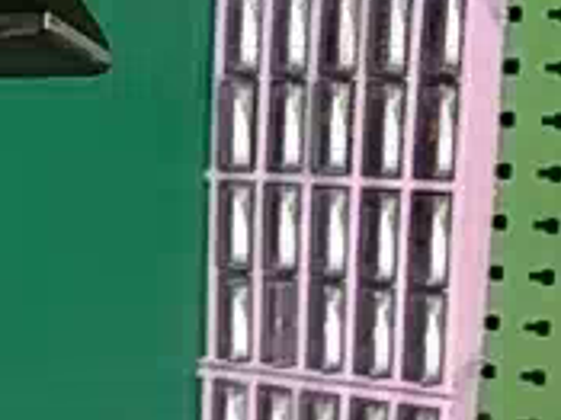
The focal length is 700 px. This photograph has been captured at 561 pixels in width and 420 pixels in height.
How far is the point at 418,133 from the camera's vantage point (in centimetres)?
53.6

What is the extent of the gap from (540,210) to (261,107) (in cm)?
27.6

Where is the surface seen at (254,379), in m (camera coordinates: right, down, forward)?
(-0.021, 0.144, 0.591)

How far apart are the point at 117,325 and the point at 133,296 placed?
0.082 feet

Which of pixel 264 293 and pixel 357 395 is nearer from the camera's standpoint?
pixel 357 395

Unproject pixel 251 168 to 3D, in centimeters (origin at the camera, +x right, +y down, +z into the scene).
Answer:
(-2.1, -3.3, 59.5)

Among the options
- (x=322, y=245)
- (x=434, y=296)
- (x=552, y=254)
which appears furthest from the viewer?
(x=552, y=254)

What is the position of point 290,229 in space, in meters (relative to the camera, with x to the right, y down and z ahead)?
(0.010, 0.016, 0.581)

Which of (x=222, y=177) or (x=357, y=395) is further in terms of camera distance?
(x=222, y=177)

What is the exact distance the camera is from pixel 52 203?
48.4cm

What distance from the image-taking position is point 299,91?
57.6cm

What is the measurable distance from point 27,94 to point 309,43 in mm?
214

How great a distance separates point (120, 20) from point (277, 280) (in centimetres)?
22.5

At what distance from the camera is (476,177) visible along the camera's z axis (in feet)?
1.865

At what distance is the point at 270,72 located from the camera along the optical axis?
587 mm

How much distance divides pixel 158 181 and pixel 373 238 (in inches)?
6.75

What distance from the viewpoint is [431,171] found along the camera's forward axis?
532 mm

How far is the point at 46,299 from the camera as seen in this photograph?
19.00 inches

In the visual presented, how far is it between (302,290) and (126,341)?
5.48 inches

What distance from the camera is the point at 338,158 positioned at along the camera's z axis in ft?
1.839

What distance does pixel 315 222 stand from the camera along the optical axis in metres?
0.573

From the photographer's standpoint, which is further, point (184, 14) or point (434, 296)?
point (184, 14)

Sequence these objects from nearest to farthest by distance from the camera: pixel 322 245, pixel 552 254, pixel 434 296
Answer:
pixel 434 296 → pixel 322 245 → pixel 552 254
